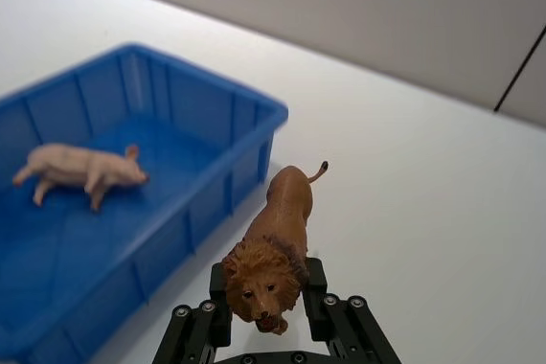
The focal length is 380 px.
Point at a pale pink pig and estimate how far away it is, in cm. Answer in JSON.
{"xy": [80, 166], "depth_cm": 29.0}
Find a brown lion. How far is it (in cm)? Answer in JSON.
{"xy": [272, 236], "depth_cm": 15.7}
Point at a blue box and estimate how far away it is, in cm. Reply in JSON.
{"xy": [209, 77], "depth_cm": 33.0}
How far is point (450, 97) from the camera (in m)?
0.487
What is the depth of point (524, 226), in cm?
32.4
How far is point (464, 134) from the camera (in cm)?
41.6
